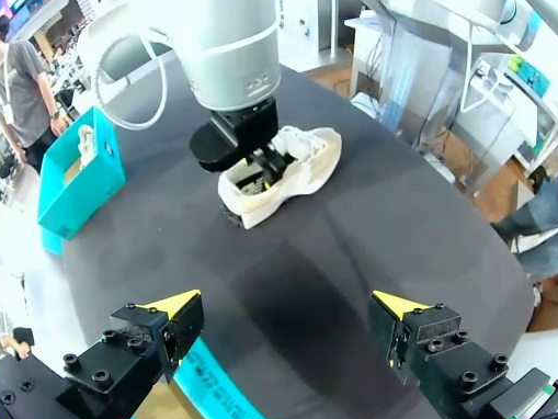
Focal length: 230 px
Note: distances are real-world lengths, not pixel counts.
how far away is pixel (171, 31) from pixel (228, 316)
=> About 42.5 cm.
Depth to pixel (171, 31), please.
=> About 12.9 cm.
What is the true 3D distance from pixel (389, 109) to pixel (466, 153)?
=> About 122.7 cm.
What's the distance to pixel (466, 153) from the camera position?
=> About 138.1 cm.
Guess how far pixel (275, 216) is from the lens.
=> About 46.5 cm.
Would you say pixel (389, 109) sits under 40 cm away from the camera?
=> Nope.
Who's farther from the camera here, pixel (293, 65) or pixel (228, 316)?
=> Pixel (293, 65).
